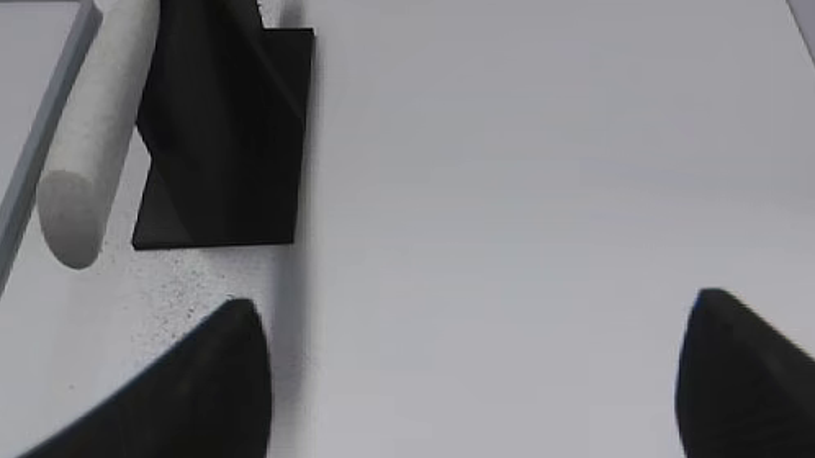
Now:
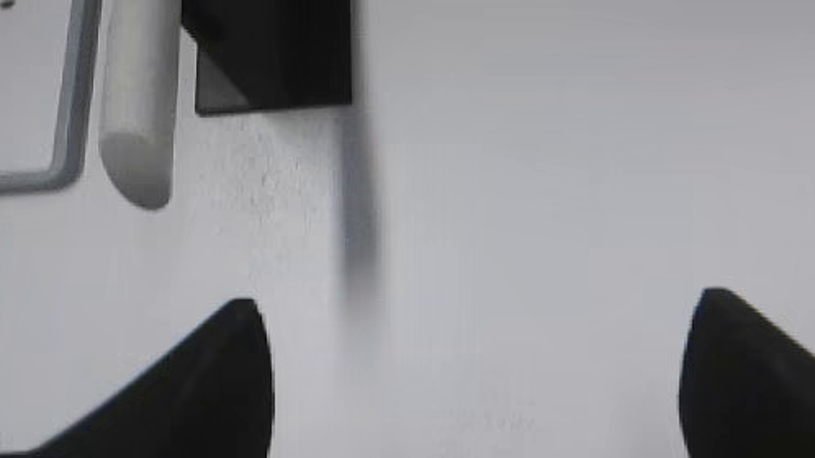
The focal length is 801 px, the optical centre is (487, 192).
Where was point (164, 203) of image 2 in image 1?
[91, 263]
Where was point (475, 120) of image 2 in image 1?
[416, 263]
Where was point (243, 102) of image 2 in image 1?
[181, 234]
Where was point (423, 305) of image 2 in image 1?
[346, 446]
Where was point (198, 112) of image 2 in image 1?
[135, 244]
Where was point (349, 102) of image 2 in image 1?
[290, 241]
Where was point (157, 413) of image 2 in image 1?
on the gripper
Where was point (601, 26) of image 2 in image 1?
[542, 188]
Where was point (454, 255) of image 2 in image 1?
[385, 395]
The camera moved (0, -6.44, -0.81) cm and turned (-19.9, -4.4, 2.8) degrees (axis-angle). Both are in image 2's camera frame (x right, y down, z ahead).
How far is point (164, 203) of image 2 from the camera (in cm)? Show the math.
In image 1: (91, 263)
Lens distortion: small
Corrected for the turn = (91, 263) rotated by (19.9, 4.4, -2.8) degrees = (153, 0)
Parallax in y = 0 - 203 = -203 px
Pixels from centre = 0 - 192 = -192 px
Depth = (focal length × move down - pixels from centre × move ahead) / parallax = (801 × (-6.44) - (-192) × (-0.81)) / (-203) = (-5158.44 - 155.52) / (-203) = -5313.96 / (-203) = 26.2 cm
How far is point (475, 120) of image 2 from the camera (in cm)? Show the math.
In image 1: (416, 263)
Lens distortion: small
Corrected for the turn = (416, 263) rotated by (19.9, 4.4, -2.8) degrees = (474, -18)
Parallax in y = -18 - 120 = -138 px
Pixels from centre = -18 - 192 = -210 px
Depth = (focal length × move down - pixels from centre × move ahead) / parallax = (801 × (-6.44) - (-210) × (-0.81)) / (-138) = (-5158.44 - 170.1) / (-138) = -5328.54 / (-138) = 38.6 cm
